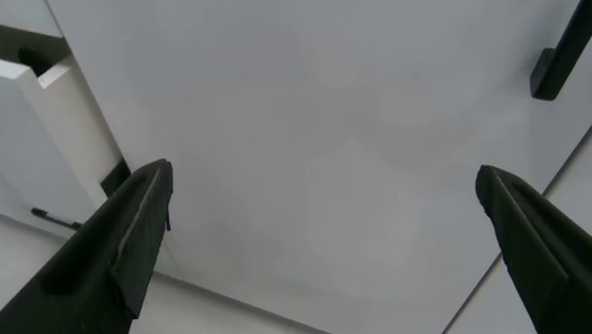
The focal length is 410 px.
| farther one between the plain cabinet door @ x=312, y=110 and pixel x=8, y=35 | Pixel x=8, y=35 |
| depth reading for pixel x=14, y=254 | 79.0 cm |
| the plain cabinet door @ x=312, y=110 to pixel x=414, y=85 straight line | 7.9 cm |
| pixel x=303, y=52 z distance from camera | 27.2 cm |
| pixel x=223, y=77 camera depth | 31.0 cm |
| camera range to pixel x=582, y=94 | 21.4 cm |
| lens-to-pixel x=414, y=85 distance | 25.7 cm |
